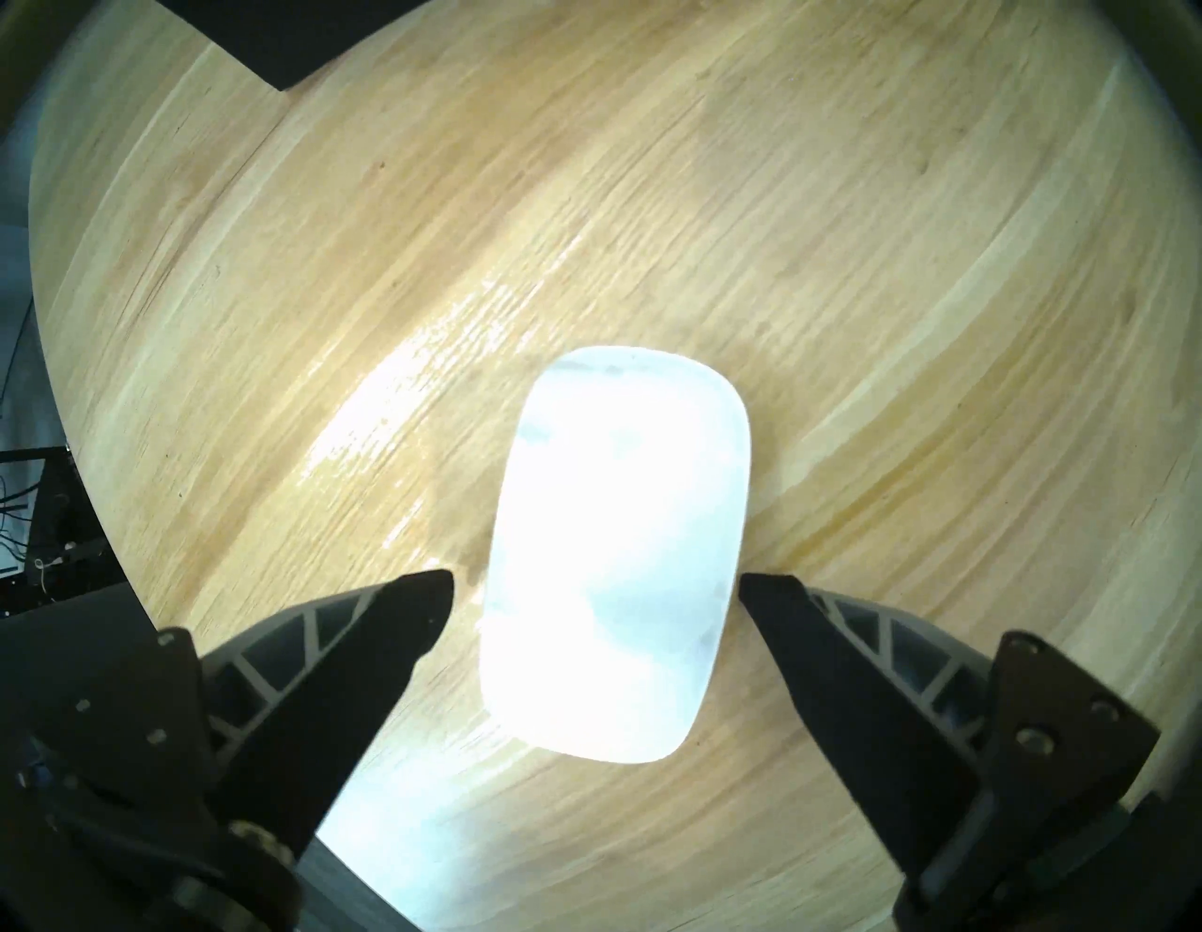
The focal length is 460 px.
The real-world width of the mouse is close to 59 millimetres.
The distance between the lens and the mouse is 106 millimetres.
